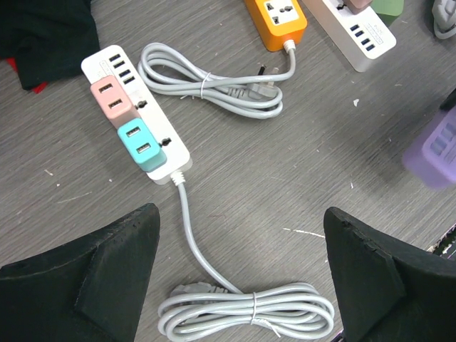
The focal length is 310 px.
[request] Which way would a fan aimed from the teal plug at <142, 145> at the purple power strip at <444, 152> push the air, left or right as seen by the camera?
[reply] right
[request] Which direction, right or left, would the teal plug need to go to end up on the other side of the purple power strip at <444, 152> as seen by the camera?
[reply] right
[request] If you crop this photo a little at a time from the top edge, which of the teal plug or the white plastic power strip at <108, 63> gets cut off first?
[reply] the white plastic power strip
